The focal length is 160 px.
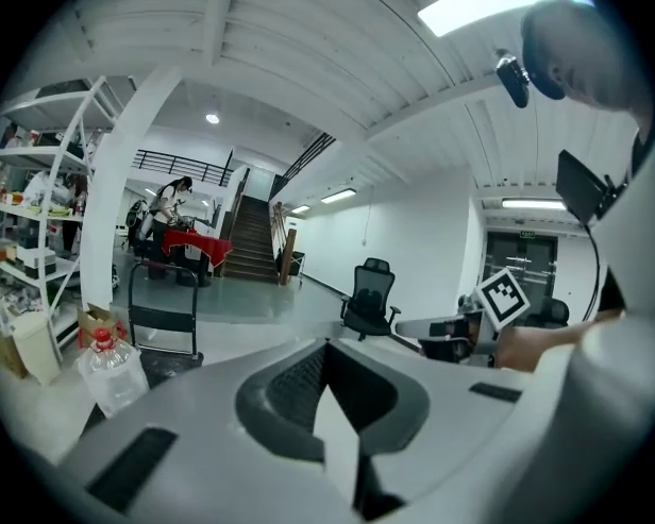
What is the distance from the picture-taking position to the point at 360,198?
3.593 m

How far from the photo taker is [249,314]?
170.1 cm

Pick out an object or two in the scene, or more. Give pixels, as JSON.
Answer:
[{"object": "cart handle", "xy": [163, 319]}, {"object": "jug", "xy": [111, 370]}]

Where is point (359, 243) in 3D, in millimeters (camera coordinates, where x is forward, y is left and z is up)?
(3449, -710, 397)

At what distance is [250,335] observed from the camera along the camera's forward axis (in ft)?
4.880

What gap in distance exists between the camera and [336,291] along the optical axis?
12.751 feet

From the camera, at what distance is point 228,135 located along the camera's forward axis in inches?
191.36

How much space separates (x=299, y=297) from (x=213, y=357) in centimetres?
180.6

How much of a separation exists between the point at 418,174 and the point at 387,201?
2.512ft

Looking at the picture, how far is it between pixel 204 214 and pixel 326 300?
267.29 inches

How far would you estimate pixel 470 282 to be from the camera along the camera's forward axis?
6.965ft

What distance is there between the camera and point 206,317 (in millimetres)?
1335

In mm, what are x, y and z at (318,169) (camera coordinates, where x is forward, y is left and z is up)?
(2819, 175, 1781)

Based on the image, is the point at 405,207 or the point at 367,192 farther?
the point at 367,192

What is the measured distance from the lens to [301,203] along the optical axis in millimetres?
5290

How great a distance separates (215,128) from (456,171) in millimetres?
7871

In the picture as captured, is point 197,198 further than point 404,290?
Yes

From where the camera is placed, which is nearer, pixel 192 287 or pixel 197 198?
pixel 192 287
